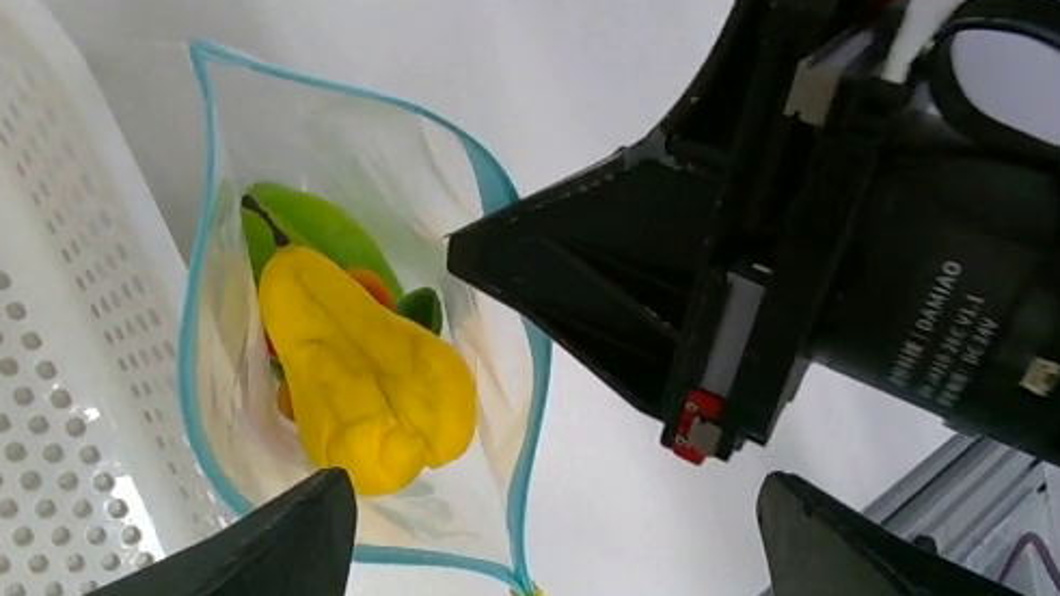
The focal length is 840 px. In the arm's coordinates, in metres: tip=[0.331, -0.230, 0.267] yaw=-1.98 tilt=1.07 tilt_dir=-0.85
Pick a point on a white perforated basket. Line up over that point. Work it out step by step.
White perforated basket: pixel (39, 476)
Going straight down, the gripper lands at: (261, 455)
Error right in the picture ≈ -0.057 m
Error up in the picture ≈ -0.010 m
Picture right, in the arm's axes = (cos(yaw), sin(yaw)) = (cos(-1.98), sin(-1.98)) = (-0.398, -0.917)
Picture up, in the arm's axes = (-sin(yaw), cos(yaw)) = (0.917, -0.398)
Move = error right · picture right + error up · picture up = -0.057 · (-0.398, -0.917) + (-0.010) · (0.917, -0.398) = (0.014, 0.056) m
Goal = tip + move = (0.331, -0.230) + (0.014, 0.056) = (0.345, -0.174) m
Distance to move = √(0.014² + 0.056²) = 0.058 m
Lined up to begin with (within 0.02 m)? 0.058 ≥ 0.02, so no
